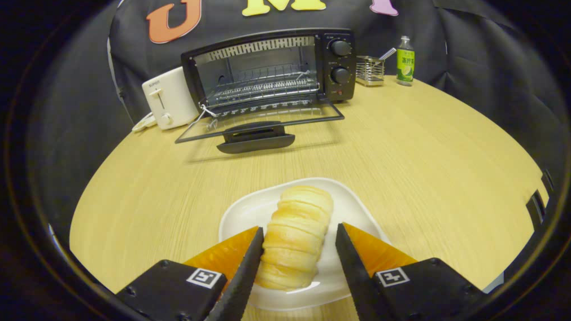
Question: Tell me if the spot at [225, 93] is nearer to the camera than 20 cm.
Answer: no

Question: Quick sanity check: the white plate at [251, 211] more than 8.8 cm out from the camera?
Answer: yes

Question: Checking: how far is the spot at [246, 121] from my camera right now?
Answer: ~34.6 cm

